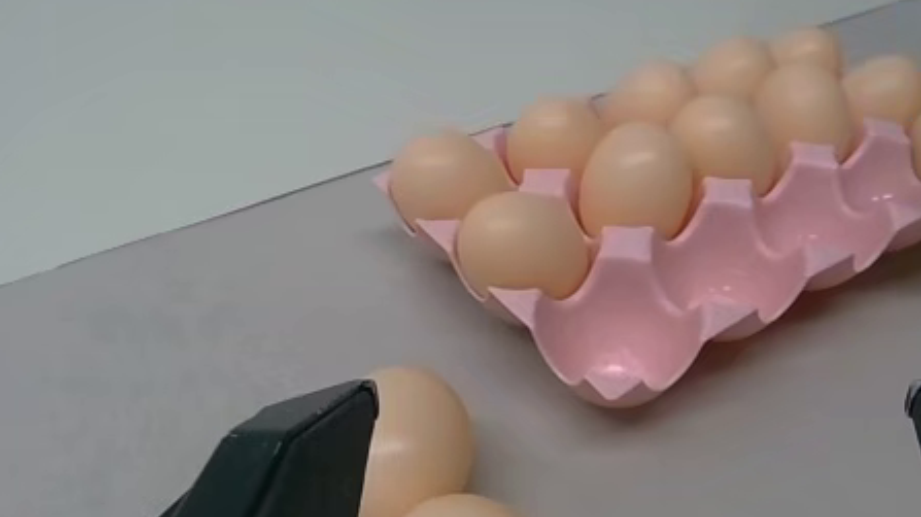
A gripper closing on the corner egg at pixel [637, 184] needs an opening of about 0.038 meters.
